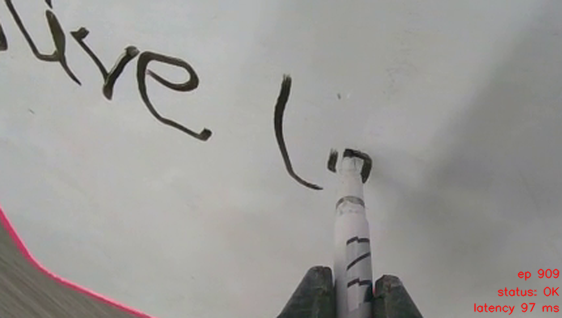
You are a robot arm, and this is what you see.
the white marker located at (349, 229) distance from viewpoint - 143 millimeters.
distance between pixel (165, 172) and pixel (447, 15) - 147 millimeters.
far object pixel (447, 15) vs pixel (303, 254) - Pixel (303, 254).
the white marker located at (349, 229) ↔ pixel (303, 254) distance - 103 millimeters.
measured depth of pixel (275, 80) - 181 millimeters.
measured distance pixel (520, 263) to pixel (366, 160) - 64 millimeters.
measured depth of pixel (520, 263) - 183 millimeters.
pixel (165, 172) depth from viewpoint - 248 millimeters.
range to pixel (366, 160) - 185 millimeters.
